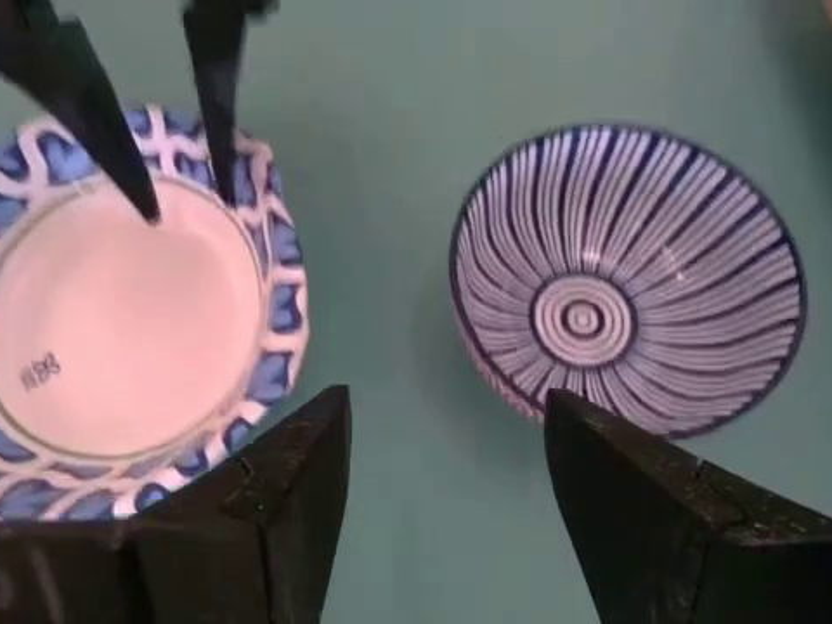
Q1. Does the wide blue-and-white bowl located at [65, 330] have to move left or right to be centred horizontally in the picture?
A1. Right

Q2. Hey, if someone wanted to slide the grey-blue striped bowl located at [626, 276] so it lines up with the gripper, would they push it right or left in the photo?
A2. Left

